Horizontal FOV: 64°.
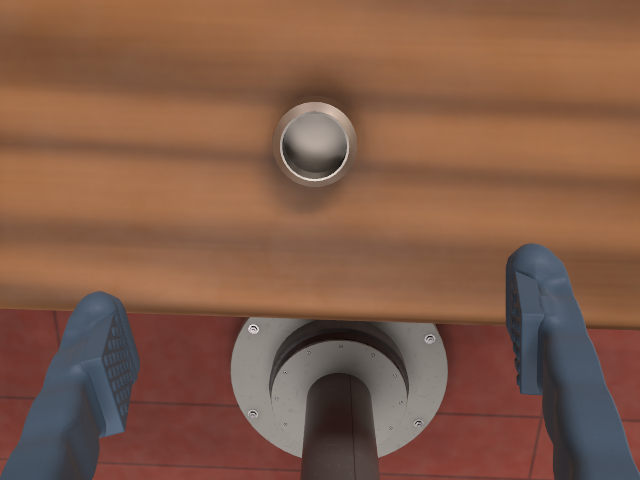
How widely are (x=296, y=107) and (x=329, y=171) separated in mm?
42

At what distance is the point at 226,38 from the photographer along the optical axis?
274mm

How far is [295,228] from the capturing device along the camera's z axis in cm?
30.8

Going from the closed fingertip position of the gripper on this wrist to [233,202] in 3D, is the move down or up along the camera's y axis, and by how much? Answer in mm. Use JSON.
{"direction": "up", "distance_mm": 46}

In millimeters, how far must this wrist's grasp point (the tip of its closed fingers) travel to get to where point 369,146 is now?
142

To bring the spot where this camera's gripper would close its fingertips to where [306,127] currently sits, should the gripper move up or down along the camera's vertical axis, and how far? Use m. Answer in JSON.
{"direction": "up", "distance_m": 0.086}

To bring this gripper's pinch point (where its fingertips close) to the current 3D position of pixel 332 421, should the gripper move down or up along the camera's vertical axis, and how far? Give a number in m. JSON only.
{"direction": "down", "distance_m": 0.333}

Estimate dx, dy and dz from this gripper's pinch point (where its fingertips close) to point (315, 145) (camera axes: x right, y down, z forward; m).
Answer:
(-0.001, -0.076, 0.112)

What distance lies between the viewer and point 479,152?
11.44 inches

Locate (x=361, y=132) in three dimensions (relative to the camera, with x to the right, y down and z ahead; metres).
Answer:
(0.023, -0.060, 0.289)

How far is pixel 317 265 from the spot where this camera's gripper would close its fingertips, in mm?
141

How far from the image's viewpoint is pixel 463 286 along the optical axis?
31.8 cm

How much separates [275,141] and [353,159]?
42 mm

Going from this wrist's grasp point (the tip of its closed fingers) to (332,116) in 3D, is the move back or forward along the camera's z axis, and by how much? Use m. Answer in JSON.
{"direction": "forward", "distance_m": 0.087}

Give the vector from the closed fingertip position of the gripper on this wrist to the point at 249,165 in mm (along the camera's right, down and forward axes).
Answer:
(-39, -66, 121)

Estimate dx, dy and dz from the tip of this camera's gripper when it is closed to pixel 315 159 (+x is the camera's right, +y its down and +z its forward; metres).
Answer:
(-0.001, -0.069, 0.115)

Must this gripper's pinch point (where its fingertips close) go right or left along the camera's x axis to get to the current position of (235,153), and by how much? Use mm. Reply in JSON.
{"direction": "left", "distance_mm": 47}

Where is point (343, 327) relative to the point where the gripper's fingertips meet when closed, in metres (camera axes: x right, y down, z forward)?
(0.055, 0.177, 1.000)

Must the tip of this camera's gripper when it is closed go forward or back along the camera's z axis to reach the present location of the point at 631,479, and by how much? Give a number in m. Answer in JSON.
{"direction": "back", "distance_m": 0.092}

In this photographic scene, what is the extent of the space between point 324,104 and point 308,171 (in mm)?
43
